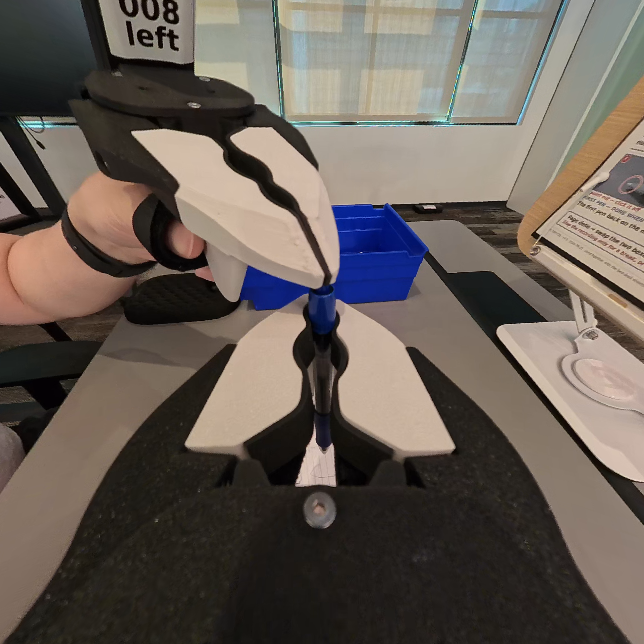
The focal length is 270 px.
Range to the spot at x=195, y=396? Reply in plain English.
The spot at x=195, y=396 is at a depth of 7.4 centimeters.
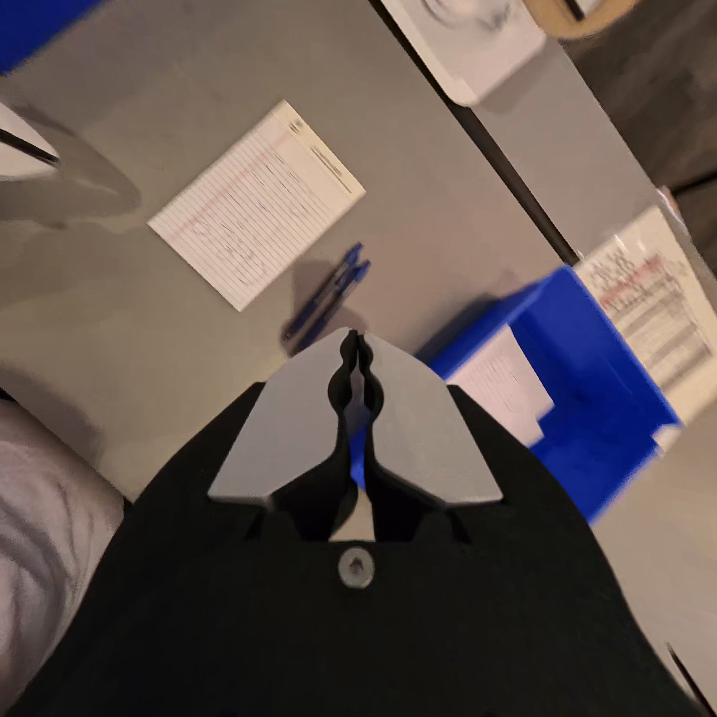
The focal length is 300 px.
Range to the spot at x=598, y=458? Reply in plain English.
The spot at x=598, y=458 is at a depth of 33.7 centimeters.
